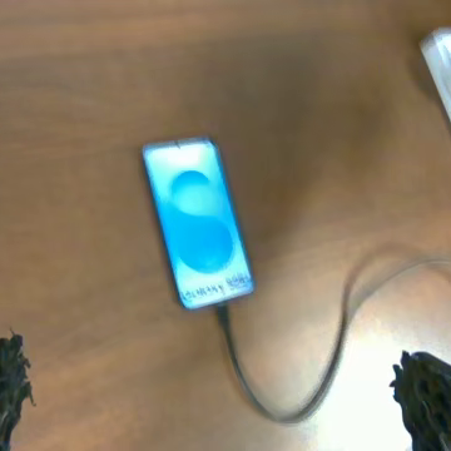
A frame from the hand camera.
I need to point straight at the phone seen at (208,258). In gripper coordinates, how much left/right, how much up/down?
0.4 inches left, then 5.0 inches down
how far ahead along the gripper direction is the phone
10.4 inches
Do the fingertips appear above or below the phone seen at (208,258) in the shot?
below
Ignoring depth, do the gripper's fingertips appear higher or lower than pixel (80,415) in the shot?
higher
